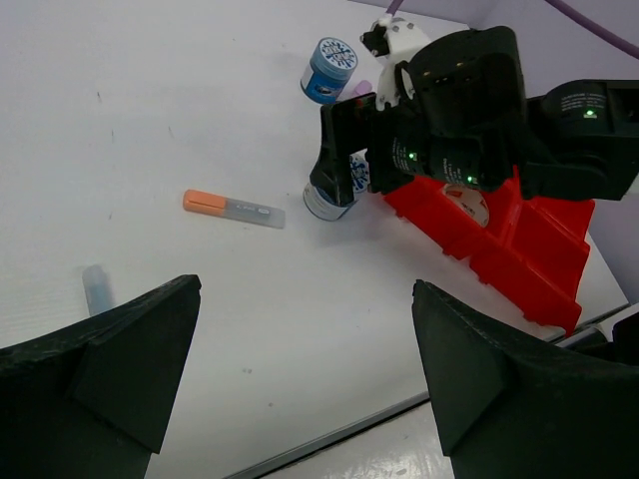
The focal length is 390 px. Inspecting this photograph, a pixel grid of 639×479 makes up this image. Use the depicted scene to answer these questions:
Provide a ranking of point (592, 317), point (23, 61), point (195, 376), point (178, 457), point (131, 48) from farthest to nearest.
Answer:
1. point (592, 317)
2. point (131, 48)
3. point (23, 61)
4. point (195, 376)
5. point (178, 457)

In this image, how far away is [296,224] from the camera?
0.489 metres

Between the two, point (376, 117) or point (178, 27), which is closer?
point (376, 117)

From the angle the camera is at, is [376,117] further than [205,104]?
No

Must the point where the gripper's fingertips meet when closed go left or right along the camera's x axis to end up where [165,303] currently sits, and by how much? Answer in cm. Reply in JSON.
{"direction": "left", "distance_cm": 4.0}

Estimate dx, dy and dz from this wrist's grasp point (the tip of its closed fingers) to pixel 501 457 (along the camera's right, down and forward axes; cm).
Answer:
(4.2, 2.6, -7.2)

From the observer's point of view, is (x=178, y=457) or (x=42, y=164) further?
(x=42, y=164)

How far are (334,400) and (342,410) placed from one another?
13mm

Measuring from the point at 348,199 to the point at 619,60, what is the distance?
66.5cm

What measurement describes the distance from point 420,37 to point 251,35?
0.352 meters

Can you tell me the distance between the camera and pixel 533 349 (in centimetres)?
8.0

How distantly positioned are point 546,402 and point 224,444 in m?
0.359

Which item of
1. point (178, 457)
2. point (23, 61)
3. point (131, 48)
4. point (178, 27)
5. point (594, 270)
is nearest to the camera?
point (178, 457)

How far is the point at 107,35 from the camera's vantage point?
1.621 feet

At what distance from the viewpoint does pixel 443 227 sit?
0.539 m

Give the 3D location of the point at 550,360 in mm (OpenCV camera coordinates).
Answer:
(43, 22, 72)

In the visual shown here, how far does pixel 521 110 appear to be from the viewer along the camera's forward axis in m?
0.269

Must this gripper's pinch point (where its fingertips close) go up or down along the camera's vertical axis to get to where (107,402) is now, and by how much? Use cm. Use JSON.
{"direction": "down", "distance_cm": 1.9}

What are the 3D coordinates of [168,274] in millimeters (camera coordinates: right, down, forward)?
(-155, 33, 401)

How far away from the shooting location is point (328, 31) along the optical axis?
68.5 cm

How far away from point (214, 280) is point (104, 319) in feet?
1.069

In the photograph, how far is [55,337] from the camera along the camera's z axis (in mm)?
86

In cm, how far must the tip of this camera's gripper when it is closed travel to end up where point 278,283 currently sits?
30.0

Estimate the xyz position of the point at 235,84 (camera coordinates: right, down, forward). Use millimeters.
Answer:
(-118, -222, 546)

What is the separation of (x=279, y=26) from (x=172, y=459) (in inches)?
24.52

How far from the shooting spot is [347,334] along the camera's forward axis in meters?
0.454

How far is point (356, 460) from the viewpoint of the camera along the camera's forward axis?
39.2 cm
